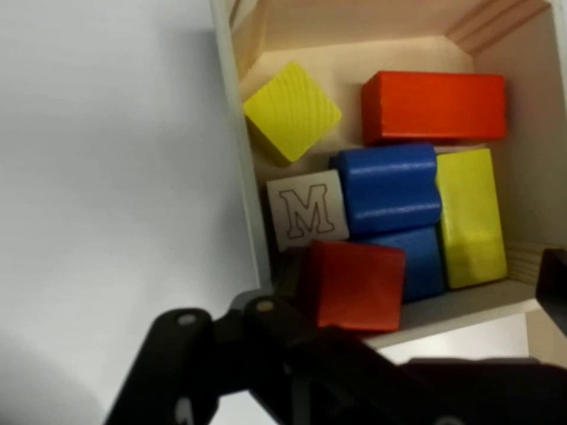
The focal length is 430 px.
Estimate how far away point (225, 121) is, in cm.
20.1
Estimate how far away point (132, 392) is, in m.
0.09
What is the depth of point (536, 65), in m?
0.18
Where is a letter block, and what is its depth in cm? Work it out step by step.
Location: (306, 209)
Endpoints: (271, 217), (343, 204)
Span in the image = √((343 − 271)² + (217 − 204)²) = 73 px
Actual span ≈ 3.1 cm
Depth = focal length × actual span / span in the image = 430 × 3.1 / 73 = 18.3 cm
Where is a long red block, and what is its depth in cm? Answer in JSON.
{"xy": [439, 105], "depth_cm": 19.1}
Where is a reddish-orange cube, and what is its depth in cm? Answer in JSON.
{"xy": [361, 285], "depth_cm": 16.0}
